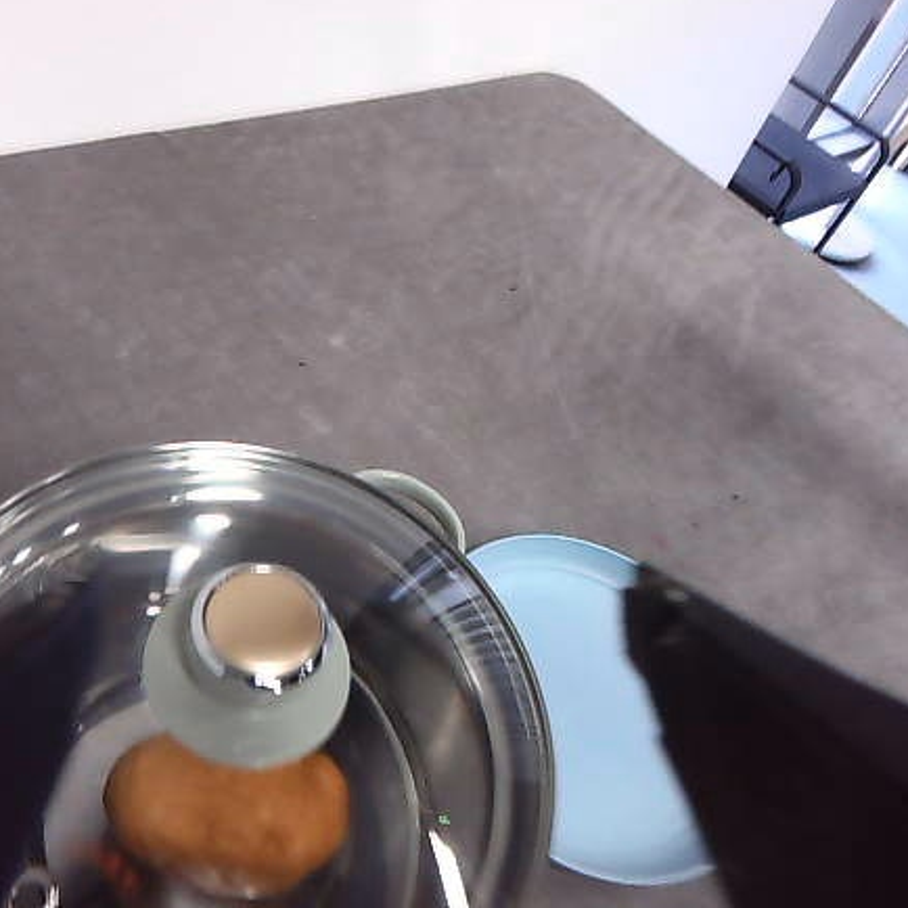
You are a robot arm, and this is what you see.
How far is the plate located at (626, 829) from where the fingertips are? Reply in plain English.
My estimate: 1.8 inches.
Alignment to the orange-brown potato located at (239, 833), two components please: lateral and vertical. Reply in plain English.
That's 1.7 inches left and 7.1 inches down.
Report the depth value at the orange-brown potato located at (239, 833). Reply in plain English.
12.9 inches from the camera.
